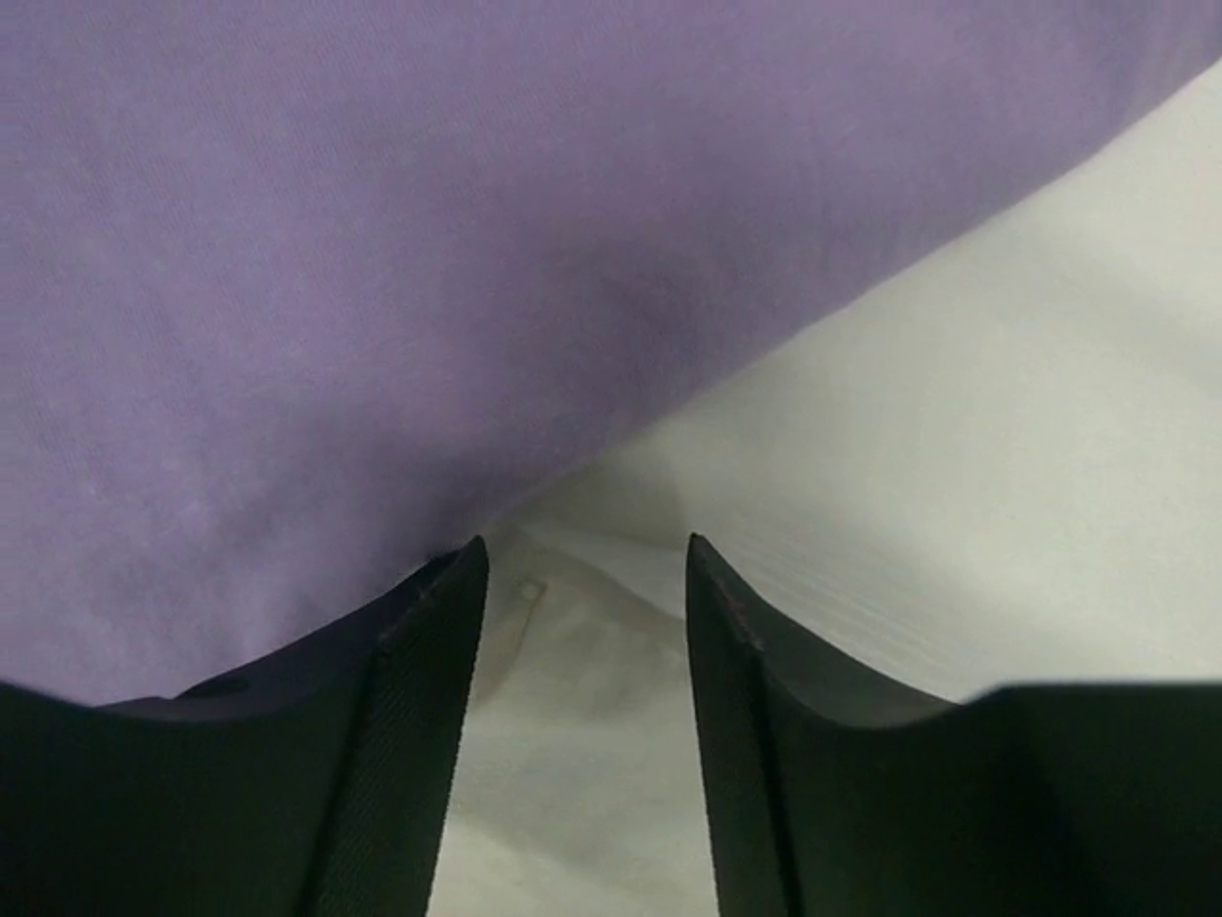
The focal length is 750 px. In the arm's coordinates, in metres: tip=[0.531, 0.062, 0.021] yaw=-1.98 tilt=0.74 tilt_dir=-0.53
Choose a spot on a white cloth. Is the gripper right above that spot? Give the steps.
White cloth: at (965, 478)
Going straight down, the gripper lands at: (580, 547)
Gap right in the image ≈ 0.079 m
Gap up in the image ≈ 0.014 m
Image right, in the arm's axes = (cos(yaw), sin(yaw)) = (cos(-1.98), sin(-1.98)) = (-0.398, -0.917)
Image up, in the arm's axes = (-sin(yaw), cos(yaw)) = (0.917, -0.398)
Move = gap right × image right + gap up × image up = 0.079 × (-0.398, -0.917) + 0.014 × (0.917, -0.398) = (-0.019, -0.078) m
Goal = tip + move = (0.531, 0.062) + (-0.019, -0.078) = (0.512, -0.016) m
Distance to move = √((-0.019)² + (-0.078)²) = 0.080 m
Lined up (within 0.02 m)? 0.080 ≥ 0.02, so no
